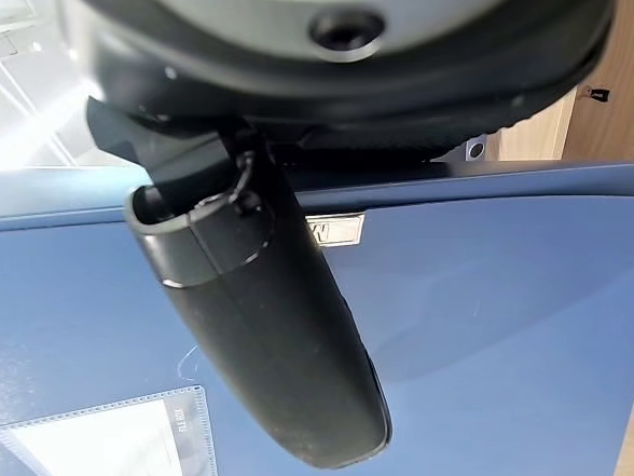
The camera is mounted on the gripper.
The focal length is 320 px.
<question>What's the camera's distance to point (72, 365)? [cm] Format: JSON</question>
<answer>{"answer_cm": 12.6}</answer>
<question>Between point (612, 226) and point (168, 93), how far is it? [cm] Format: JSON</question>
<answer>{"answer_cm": 15.1}</answer>
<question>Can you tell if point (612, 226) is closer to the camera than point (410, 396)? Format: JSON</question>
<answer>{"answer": true}</answer>
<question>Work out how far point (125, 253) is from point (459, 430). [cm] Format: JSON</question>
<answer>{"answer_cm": 17.3}</answer>
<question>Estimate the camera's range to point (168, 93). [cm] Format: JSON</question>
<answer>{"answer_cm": 5.2}</answer>
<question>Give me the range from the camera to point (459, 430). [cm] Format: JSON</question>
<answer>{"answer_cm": 16.4}</answer>
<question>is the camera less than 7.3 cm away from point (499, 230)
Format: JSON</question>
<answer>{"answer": false}</answer>
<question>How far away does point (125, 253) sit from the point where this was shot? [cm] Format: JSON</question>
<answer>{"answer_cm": 10.5}</answer>
